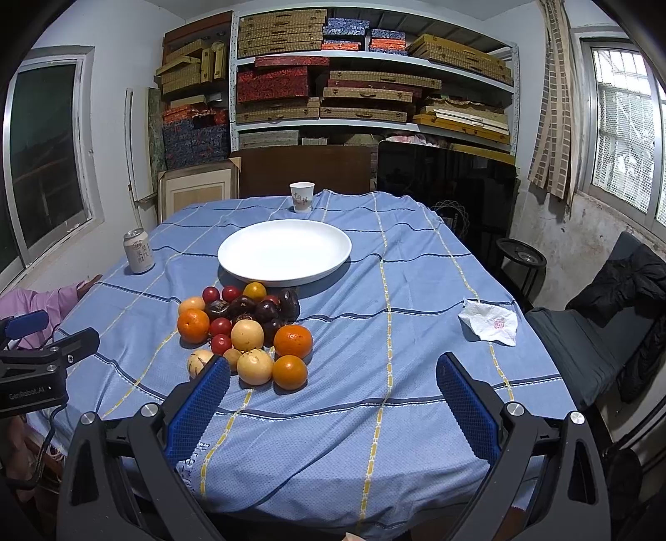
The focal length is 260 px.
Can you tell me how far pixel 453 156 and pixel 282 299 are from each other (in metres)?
1.499

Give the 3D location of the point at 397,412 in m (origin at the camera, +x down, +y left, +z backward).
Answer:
(0.131, -0.064, -0.233)

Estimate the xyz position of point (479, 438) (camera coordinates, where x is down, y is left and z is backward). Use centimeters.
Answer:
(5.0, -4.7, -6.2)

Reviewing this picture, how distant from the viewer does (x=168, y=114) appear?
1.278 meters

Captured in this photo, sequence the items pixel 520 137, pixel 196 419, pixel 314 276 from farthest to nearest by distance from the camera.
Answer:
pixel 520 137 → pixel 314 276 → pixel 196 419

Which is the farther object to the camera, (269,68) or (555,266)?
(555,266)

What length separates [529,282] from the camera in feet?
4.605

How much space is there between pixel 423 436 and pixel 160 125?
2188 mm

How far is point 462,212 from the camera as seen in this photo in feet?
4.898

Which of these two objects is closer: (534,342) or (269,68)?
(534,342)

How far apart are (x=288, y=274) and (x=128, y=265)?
42.5 centimetres

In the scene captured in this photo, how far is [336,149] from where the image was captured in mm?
1419

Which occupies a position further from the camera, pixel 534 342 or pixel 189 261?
pixel 189 261

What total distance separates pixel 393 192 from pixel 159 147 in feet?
5.623

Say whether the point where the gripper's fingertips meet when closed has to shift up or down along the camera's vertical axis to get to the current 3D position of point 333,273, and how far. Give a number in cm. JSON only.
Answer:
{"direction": "up", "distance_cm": 5.5}

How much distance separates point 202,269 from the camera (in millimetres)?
471

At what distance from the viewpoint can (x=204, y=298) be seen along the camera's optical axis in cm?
36.8

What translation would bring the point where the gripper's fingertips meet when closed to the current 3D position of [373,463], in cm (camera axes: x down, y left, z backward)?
(12.0, -3.2, -5.3)

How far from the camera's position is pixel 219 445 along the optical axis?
0.188 m

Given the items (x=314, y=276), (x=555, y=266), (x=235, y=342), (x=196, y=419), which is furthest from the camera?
(x=555, y=266)

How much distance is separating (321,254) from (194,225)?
44.1 centimetres

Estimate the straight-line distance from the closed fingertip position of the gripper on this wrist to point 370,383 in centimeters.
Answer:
14.7

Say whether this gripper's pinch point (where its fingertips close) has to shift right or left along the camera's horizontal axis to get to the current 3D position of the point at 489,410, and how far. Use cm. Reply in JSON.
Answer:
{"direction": "right", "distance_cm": 4.9}

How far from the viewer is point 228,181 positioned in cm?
144.2

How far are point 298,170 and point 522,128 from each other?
5.365ft

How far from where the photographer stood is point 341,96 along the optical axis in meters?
1.229

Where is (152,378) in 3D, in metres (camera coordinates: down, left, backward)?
(0.120, 0.231, -0.248)
